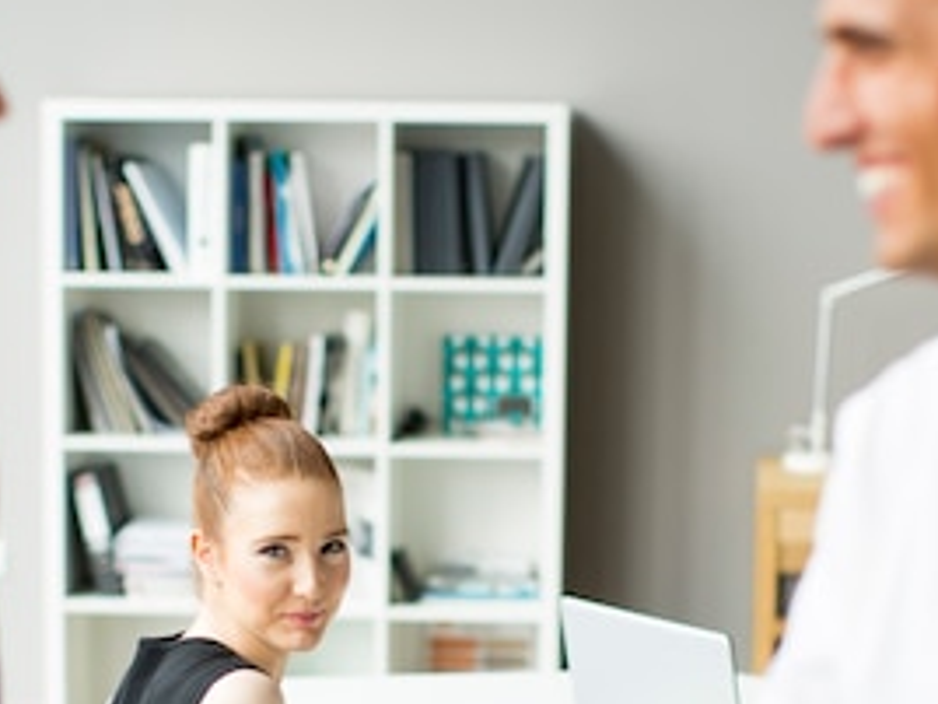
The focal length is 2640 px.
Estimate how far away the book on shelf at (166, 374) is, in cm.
702.5
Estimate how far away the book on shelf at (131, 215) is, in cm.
690.2
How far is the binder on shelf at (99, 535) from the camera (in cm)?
708.2
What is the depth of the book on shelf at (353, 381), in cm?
701.6
